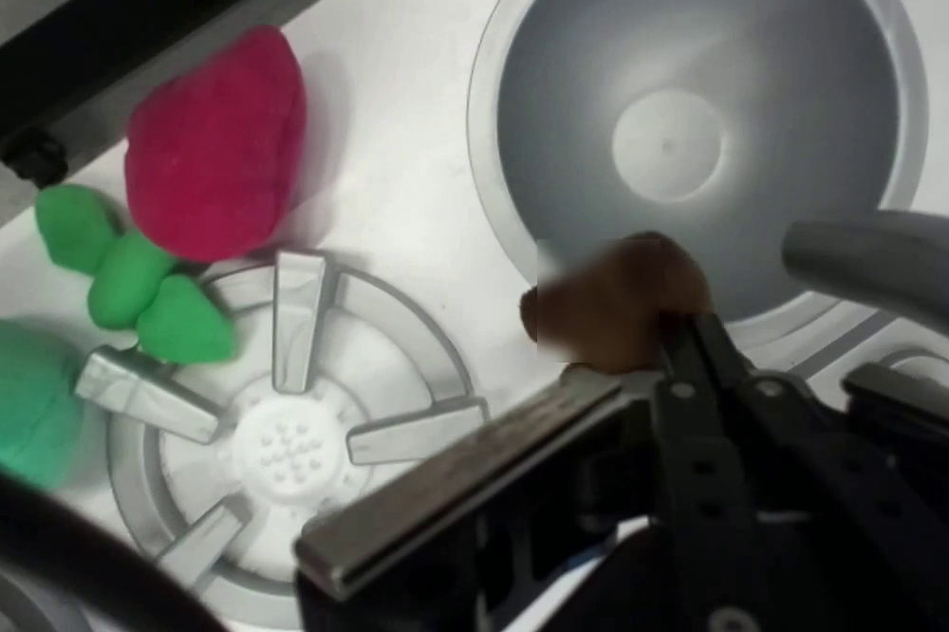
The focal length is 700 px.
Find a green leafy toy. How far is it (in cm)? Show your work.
Position in the image: (129, 272)
Edge pixels: (35, 209), (221, 360)
Apparent span = √((221 - 35)² + (360 - 209)²) = 240 px
True span ≈ 8.8 cm
Depth = focal length × true span / apparent span = 700 × 8.8 / 240 = 25.7 cm
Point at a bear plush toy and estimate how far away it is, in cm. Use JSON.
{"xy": [617, 304], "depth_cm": 16.6}
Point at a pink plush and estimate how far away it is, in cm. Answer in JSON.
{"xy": [214, 147], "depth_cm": 20.9}
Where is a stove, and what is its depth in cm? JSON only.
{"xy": [289, 442], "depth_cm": 24.8}
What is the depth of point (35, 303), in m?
0.259
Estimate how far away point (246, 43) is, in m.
0.216
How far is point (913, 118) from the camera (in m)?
0.235
